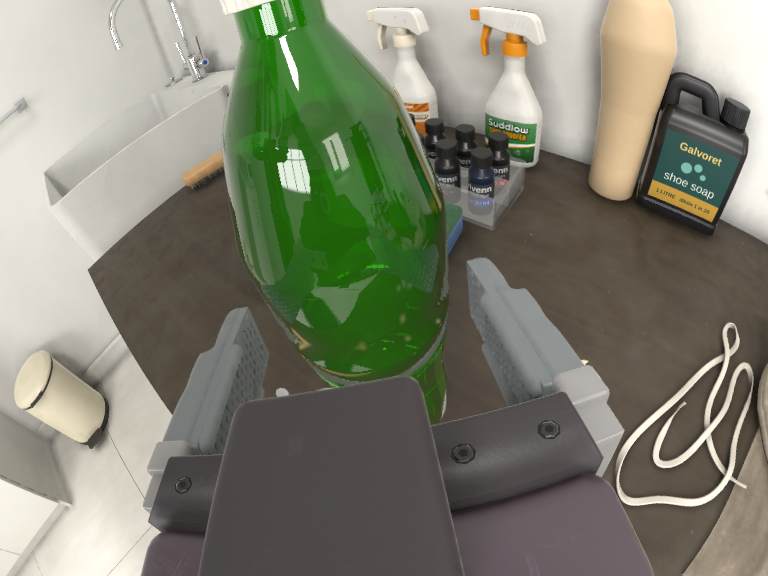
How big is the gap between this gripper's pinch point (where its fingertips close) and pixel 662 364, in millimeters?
295

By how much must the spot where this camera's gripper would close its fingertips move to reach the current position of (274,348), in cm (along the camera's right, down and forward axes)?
(-9.9, 5.0, 18.9)

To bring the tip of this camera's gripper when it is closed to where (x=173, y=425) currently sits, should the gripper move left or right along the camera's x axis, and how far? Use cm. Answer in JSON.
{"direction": "left", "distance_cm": 5.5}

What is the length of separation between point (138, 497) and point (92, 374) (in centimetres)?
63.1

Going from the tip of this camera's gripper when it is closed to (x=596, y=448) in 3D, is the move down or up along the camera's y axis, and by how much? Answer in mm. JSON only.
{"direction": "down", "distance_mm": 21}

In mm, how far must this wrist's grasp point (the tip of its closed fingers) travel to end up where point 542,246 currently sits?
296

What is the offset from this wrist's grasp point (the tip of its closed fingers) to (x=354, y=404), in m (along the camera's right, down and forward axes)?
(0.006, 0.007, -0.106)

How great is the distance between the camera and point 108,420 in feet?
3.72

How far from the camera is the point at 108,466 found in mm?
1000

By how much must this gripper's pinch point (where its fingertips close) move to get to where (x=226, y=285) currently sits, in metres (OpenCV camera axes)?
(-0.182, -0.013, 0.259)

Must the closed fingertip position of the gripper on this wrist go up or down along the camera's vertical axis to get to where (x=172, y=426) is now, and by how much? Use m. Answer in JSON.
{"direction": "down", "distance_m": 0.033}

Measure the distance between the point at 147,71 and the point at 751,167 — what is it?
1.65 meters

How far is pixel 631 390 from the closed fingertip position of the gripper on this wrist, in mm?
259

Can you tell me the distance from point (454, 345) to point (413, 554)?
29.6 centimetres

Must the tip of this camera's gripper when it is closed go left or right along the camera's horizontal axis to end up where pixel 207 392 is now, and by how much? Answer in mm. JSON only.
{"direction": "left", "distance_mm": 48}

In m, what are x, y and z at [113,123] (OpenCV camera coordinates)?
(-0.905, -0.551, 0.898)

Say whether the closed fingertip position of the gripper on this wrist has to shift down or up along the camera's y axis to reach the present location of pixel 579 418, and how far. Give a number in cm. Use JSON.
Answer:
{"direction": "down", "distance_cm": 1.7}

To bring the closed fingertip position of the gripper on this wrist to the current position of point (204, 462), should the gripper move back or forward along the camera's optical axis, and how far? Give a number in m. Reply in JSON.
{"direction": "back", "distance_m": 0.088}

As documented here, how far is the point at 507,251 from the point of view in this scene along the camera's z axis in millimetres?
383

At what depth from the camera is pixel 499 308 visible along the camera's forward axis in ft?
0.38
